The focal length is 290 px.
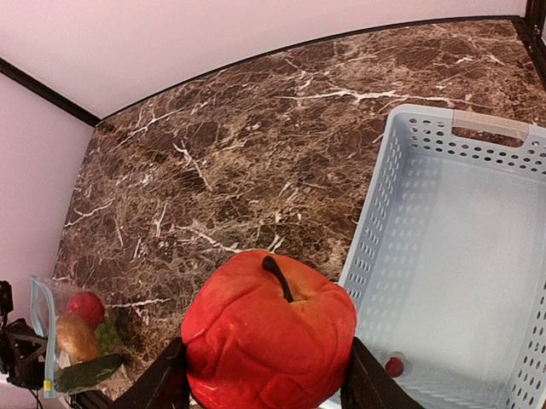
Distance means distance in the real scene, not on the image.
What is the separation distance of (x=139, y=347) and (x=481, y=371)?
1.640 feet

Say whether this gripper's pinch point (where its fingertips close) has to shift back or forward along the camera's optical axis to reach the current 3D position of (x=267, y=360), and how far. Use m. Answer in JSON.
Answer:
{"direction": "back", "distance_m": 0.024}

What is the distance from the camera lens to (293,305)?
0.082 m

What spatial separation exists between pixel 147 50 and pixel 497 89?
2.180 feet

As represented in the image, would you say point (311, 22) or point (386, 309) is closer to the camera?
point (386, 309)

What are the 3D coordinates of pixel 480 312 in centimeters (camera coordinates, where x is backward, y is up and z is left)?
(-22.9, -11.0, -22.0)

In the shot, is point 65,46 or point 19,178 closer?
point 65,46

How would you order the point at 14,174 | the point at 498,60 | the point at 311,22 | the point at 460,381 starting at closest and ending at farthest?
the point at 460,381, the point at 498,60, the point at 311,22, the point at 14,174

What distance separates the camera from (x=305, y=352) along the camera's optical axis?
0.234 feet

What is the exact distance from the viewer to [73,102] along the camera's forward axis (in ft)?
2.547

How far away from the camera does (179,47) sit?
0.545 meters

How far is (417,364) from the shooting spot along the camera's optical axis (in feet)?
0.800

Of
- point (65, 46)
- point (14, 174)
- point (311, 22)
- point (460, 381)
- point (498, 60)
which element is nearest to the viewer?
point (460, 381)

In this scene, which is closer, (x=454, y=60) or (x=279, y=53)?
(x=454, y=60)

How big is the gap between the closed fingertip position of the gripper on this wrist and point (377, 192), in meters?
0.204

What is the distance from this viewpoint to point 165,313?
0.428m

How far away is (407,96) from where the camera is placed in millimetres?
348

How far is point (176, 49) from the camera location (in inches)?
21.69

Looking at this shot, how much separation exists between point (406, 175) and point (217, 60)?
464 millimetres

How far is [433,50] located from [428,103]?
0.106 meters

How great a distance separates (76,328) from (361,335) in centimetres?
40.5

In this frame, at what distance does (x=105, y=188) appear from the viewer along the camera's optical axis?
2.132 ft

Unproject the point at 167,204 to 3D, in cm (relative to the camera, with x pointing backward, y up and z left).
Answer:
(-50.6, 0.0, 17.5)

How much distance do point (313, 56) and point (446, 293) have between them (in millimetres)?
415

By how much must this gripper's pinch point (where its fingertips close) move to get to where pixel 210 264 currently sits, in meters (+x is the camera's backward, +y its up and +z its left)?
(-0.322, -0.035, 0.081)

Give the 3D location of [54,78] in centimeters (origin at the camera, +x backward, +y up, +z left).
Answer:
(-65.5, 37.5, 62.7)

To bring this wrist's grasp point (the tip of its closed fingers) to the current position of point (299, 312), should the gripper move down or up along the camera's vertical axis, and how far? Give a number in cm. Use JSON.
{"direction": "up", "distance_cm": 2.1}
